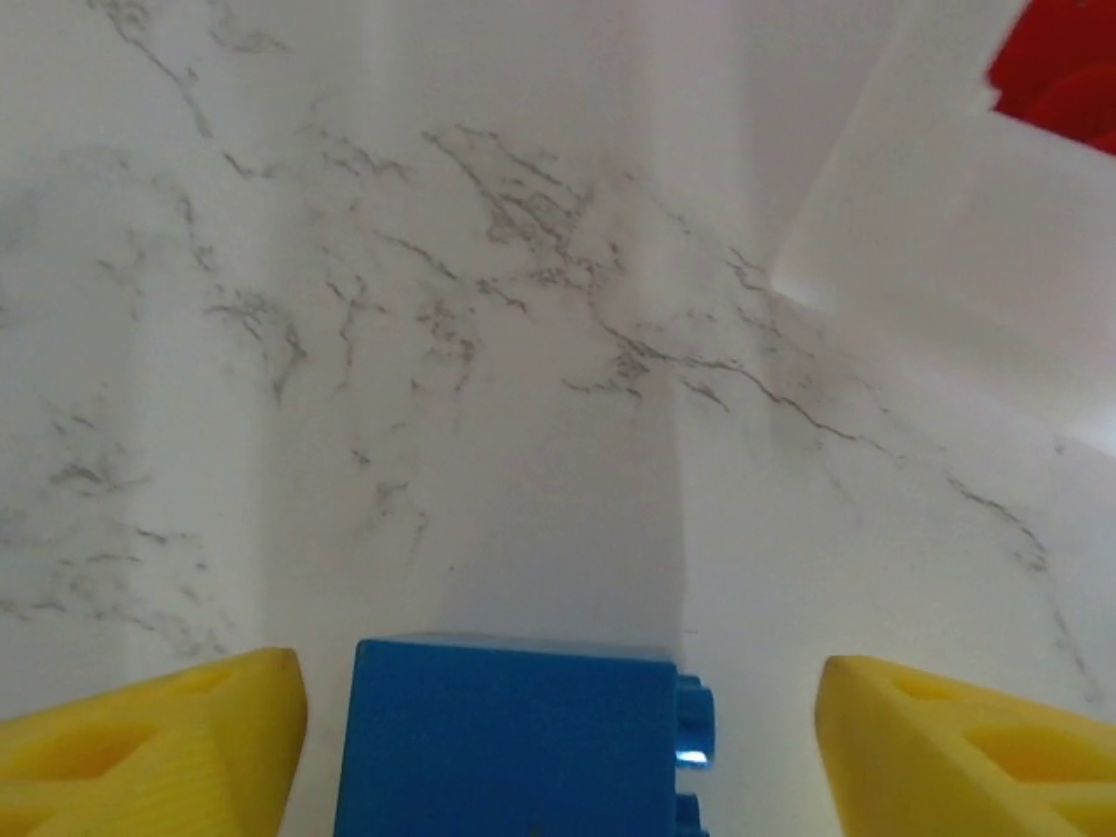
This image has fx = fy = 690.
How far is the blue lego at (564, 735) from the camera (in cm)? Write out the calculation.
True span ≈ 4.3 cm
Endpoints: (346, 735), (714, 735)
Span in the image = 714 - 346 = 368 px
Depth = focal length × true span / span in the image = 690 × 4.3 / 368 = 8.1 cm
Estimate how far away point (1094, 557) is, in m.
0.104
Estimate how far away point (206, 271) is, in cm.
13.6
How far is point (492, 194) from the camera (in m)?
0.132
